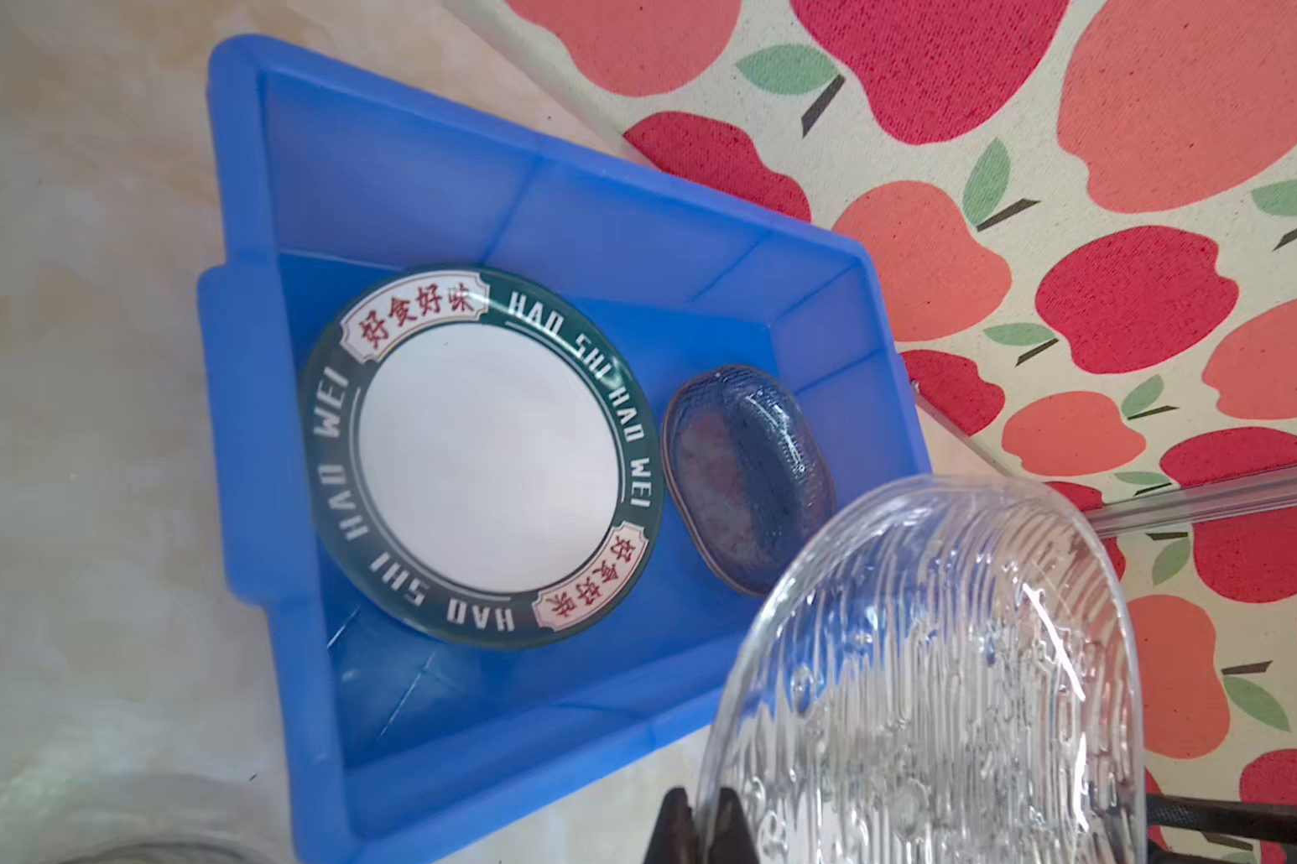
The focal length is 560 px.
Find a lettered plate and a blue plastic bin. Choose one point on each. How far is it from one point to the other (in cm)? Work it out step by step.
Lettered plate: pixel (477, 421), depth: about 28.2 cm
Blue plastic bin: pixel (371, 179), depth: about 23.1 cm
Difference in the image plane: about 9.0 cm
Depth difference = 28.2 - 23.1 = 5.1 cm
Distance = sqrt(difference in the image plane^2 + depth difference^2) = sqrt(9.0^2 + 5.1^2) = 10.3 cm
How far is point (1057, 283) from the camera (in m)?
0.509
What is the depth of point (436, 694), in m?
0.252
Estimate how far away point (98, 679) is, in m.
0.193
